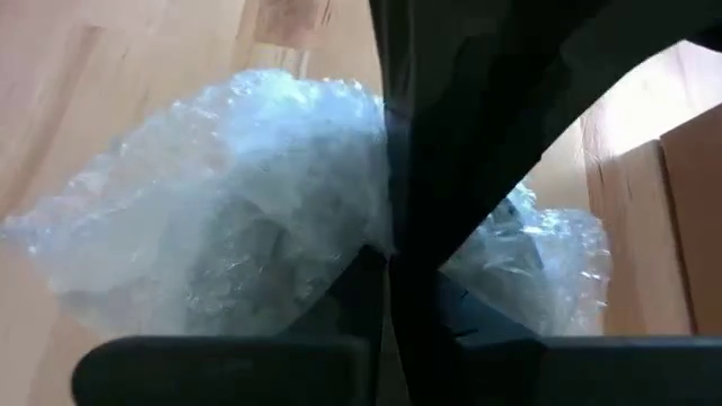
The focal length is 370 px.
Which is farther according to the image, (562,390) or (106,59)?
(106,59)

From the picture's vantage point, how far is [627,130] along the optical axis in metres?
0.23

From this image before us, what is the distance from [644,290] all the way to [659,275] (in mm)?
14

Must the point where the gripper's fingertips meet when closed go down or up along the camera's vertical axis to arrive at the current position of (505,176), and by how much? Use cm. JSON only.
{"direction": "up", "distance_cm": 2.4}

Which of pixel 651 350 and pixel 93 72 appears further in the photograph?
pixel 93 72

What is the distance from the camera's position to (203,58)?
0.656 ft

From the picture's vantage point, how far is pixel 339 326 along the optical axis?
61 millimetres

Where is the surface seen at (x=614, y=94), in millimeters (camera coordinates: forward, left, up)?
(233, -163, 71)

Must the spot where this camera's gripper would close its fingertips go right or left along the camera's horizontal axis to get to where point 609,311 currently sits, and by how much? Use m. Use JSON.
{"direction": "right", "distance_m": 0.123}

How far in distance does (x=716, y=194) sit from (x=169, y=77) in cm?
30.9

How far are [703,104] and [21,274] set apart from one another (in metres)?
0.40

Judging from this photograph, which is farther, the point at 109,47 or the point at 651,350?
the point at 109,47

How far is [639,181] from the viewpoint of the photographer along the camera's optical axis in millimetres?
218

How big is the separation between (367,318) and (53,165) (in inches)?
7.45

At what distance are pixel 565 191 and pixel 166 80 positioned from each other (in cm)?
22.9

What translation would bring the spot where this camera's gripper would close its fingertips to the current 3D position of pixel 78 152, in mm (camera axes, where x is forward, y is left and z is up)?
(68, 149, 44)

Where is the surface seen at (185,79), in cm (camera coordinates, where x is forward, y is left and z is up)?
(19.5, 9.4, 6.7)

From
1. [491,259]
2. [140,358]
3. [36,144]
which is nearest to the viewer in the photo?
[140,358]

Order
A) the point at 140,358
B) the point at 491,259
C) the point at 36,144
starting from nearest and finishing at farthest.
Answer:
the point at 140,358, the point at 491,259, the point at 36,144

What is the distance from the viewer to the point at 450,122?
0.227 ft

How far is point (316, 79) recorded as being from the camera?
20.6 cm

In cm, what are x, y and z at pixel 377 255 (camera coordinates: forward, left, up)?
(9.7, -0.4, -1.3)

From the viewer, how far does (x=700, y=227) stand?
0.21 m

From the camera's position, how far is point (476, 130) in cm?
7.0

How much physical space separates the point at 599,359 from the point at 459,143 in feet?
0.15

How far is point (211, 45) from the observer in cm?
20.2

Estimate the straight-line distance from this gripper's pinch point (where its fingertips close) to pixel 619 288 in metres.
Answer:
0.16
